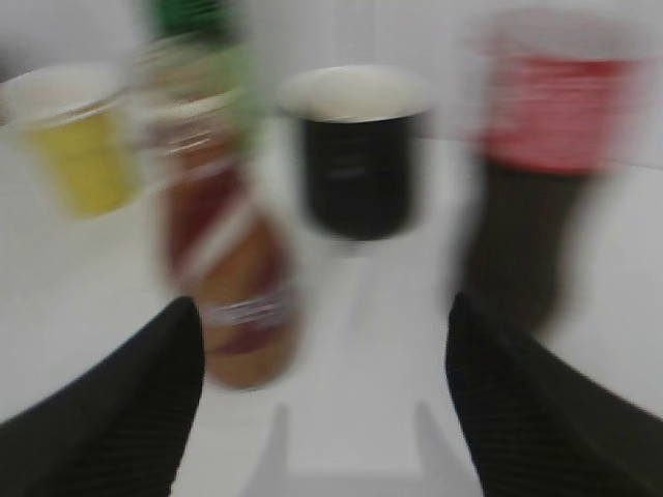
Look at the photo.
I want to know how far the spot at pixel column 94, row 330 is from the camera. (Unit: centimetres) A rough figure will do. ~30cm
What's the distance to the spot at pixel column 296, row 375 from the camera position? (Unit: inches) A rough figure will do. ~10in
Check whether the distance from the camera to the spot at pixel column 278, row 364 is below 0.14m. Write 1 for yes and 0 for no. 0
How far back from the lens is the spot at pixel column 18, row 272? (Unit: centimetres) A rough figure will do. ~35cm
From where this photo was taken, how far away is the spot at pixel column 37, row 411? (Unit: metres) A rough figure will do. ~0.08m
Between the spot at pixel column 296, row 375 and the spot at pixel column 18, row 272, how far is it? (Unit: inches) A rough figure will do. ~9in
